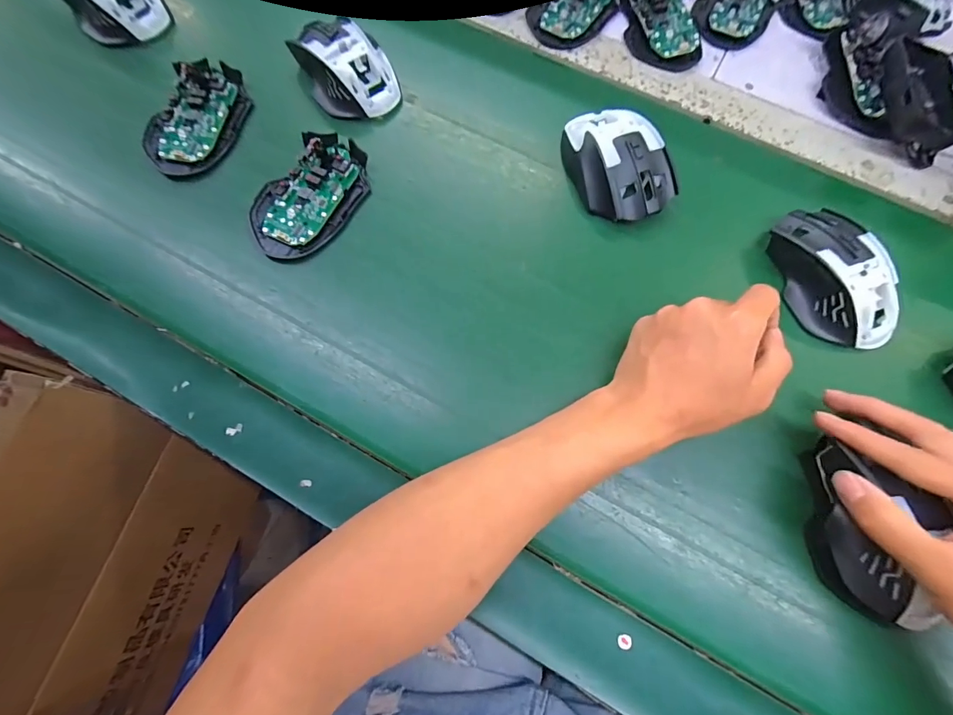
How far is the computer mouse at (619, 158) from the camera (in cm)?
34.4
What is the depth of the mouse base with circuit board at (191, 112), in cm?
35.8
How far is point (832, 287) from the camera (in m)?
0.295
